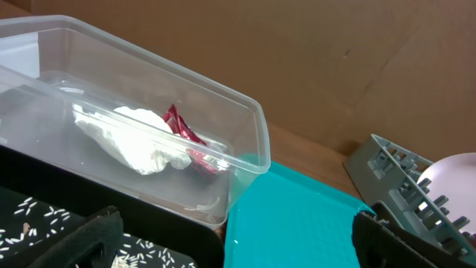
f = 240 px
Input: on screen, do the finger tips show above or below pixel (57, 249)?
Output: Above.
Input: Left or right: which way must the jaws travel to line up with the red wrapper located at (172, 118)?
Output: Left.
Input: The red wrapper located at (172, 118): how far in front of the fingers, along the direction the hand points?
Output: About 0.265 meters.
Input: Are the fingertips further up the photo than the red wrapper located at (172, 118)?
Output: No.
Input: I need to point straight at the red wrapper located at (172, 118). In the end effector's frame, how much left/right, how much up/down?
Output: Left by 0.099 meters, down by 0.066 meters.
